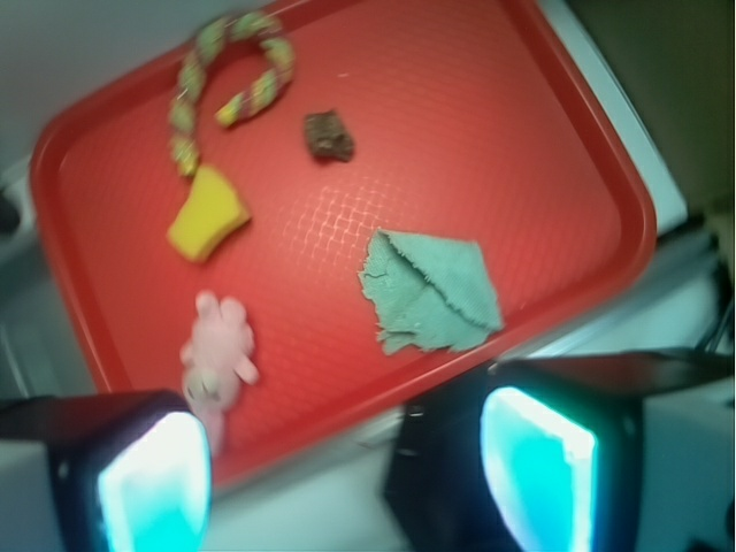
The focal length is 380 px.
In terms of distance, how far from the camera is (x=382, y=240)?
10.56 inches

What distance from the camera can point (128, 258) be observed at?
0.920 ft

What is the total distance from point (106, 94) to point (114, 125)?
0.024 metres

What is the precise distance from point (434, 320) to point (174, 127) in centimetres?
23.4

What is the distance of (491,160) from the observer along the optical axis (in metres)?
0.274

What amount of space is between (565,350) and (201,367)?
0.247 meters

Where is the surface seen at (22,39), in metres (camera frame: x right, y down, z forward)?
(-0.221, -0.163, 0.222)

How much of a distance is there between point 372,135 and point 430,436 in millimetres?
215

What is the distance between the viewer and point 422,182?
0.275 m

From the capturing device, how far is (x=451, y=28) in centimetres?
28.3

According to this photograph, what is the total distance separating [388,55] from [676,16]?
199 mm

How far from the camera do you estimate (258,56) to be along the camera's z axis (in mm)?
287

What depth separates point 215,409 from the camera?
0.248 metres

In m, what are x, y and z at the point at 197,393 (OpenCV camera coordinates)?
(-0.098, 0.072, 0.241)

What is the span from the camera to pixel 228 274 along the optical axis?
276 millimetres

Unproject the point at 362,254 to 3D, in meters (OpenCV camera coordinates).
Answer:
(0.010, -0.019, 0.272)

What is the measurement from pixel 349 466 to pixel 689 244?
0.299m

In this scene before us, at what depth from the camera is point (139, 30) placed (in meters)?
0.262
